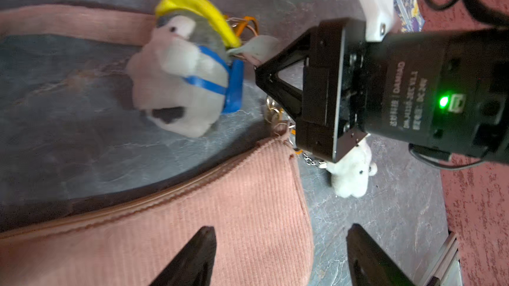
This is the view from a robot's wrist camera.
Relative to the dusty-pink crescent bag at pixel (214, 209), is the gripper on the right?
Yes
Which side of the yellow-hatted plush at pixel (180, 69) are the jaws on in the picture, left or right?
Right
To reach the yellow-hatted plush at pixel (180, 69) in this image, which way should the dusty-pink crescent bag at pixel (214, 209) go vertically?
Up
